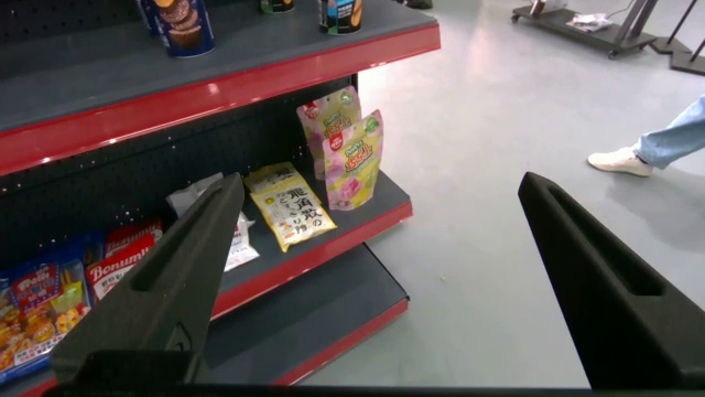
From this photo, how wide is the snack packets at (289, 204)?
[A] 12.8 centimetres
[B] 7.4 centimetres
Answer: [A]
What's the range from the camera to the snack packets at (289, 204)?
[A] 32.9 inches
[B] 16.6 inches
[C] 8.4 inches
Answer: [A]
